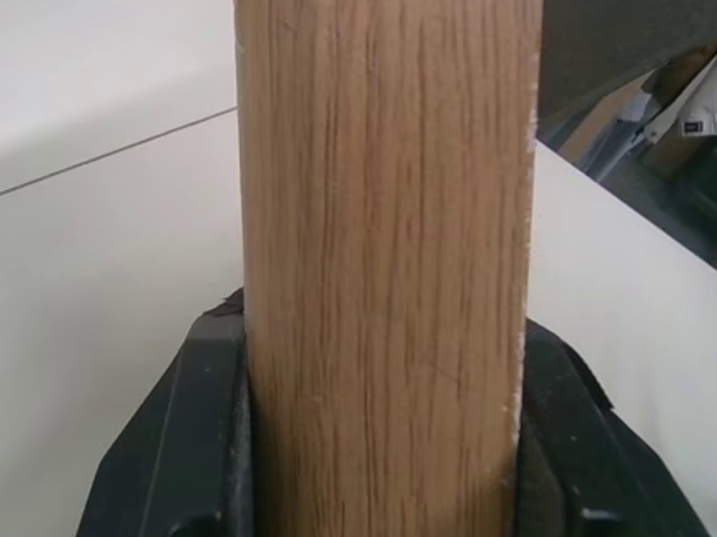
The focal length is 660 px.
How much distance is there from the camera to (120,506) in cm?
5.9

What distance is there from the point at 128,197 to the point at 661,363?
0.33m

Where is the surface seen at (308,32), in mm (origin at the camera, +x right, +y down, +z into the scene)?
(-5, -23, 64)

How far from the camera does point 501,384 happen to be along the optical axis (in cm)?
6.9

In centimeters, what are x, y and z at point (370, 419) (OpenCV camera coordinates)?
(0.1, 1.5, 6.7)

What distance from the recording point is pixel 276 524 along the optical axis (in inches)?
2.88

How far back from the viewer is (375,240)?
66mm

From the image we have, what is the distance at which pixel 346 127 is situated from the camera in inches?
2.54

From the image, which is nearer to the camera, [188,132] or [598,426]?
[598,426]

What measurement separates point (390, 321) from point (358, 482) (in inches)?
0.68

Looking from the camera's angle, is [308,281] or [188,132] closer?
[308,281]

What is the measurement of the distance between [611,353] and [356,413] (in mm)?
365

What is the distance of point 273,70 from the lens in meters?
0.07

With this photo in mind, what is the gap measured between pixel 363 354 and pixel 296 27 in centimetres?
3.3

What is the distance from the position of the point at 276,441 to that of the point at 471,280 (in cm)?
2.7

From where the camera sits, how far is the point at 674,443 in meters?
0.37

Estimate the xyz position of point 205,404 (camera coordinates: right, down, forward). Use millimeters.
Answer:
(-16, 14, 68)

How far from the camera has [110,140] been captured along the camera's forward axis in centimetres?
29.9

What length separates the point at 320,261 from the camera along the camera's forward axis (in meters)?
0.07

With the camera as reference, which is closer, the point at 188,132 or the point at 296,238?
the point at 296,238
